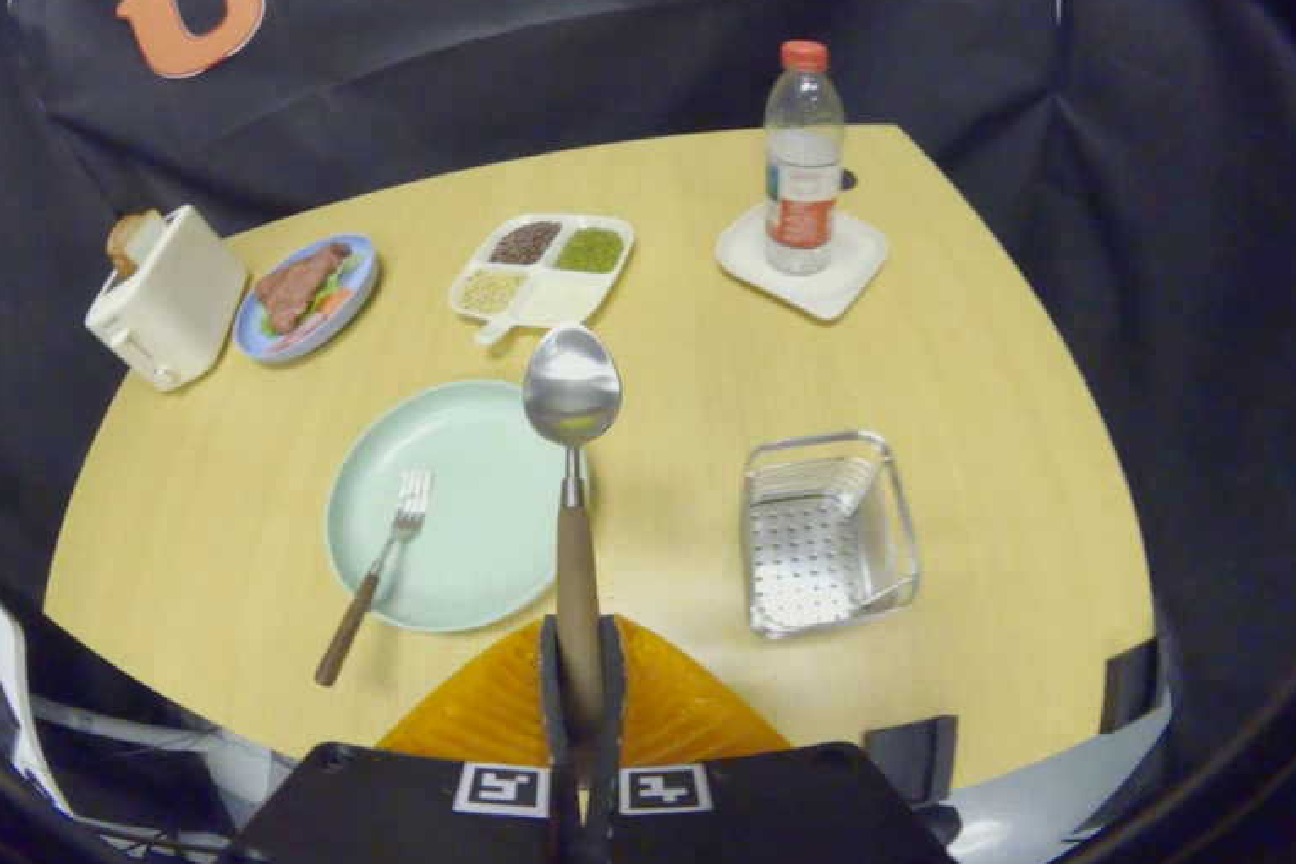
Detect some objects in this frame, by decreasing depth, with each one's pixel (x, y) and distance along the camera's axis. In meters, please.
- white divided dish: [549, 296]; 0.484 m
- white toaster: [170, 318]; 0.472 m
- white divided dish: [858, 249]; 0.461 m
- mint green plate: [483, 552]; 0.349 m
- plastic water bottle: [804, 112]; 0.333 m
- clear rectangular basket: [826, 523]; 0.311 m

